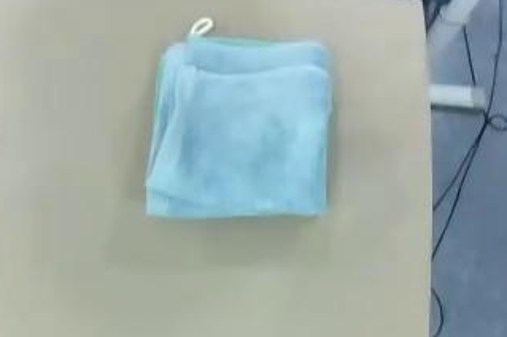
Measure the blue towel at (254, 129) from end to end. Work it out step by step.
True size ≈ 17.5 cm
Endpoints: (155, 125), (327, 133)
Apparent size = √((327 − 155)² + (133 − 125)²) = 172 px
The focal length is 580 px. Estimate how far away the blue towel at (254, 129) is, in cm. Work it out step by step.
Depth = focal length × true size / apparent size = 580 × 17.5 / 172 = 59.0 cm
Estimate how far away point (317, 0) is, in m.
0.62
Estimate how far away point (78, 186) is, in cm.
59.7
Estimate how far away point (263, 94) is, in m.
0.58
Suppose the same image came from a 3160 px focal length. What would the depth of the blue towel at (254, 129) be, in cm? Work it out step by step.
Depth = focal length × true size / apparent size = 3160 × 17.5 / 172 = 321.5 cm
